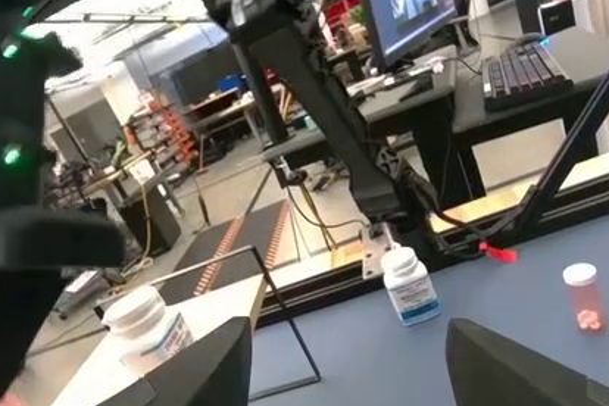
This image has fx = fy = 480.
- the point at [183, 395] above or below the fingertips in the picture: below
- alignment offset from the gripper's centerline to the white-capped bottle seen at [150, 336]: 4.6 in to the left, then 4.2 in down
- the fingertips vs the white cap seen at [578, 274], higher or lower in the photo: lower
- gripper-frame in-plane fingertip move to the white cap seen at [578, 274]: 9.1 in to the right, then 4.2 in down
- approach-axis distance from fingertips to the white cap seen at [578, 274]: 11.7 in
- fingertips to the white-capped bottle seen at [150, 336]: 9.7 in
